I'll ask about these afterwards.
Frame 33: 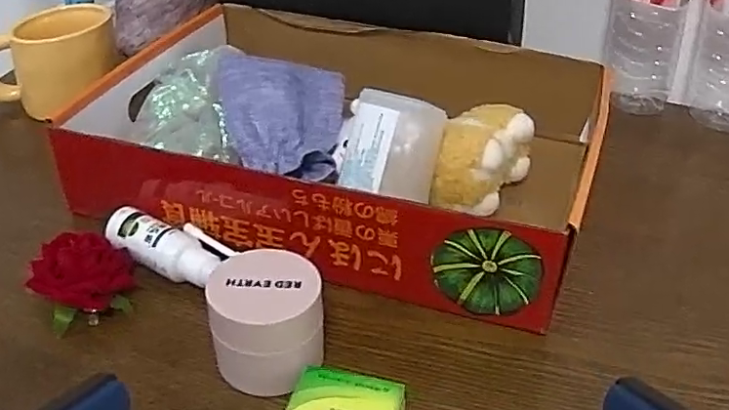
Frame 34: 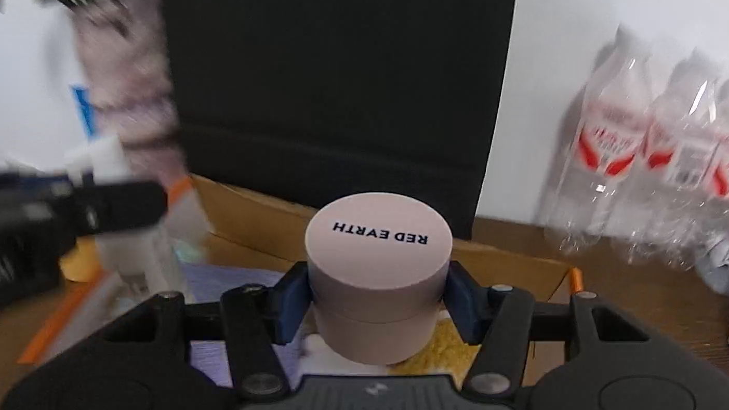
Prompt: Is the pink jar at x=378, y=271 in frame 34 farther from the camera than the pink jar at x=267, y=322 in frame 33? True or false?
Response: False.

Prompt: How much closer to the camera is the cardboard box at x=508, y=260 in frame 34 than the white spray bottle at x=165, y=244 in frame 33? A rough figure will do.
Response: 15 centimeters.

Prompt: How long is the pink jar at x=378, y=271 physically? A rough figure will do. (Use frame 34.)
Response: 6 centimeters.

